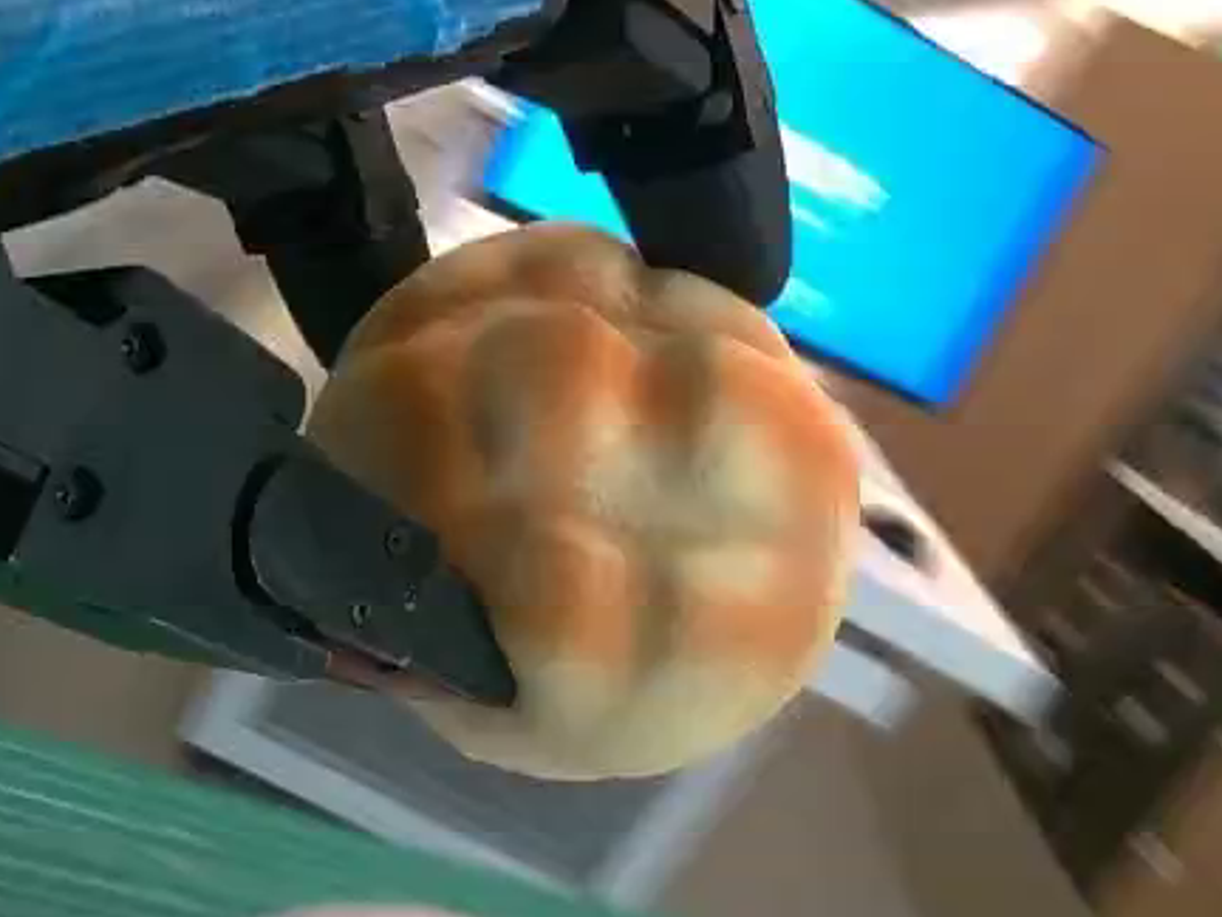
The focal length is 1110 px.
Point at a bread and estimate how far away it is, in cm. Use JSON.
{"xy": [615, 445], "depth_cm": 13.2}
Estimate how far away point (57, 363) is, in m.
0.077
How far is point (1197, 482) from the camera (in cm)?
300.6
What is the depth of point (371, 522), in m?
0.102
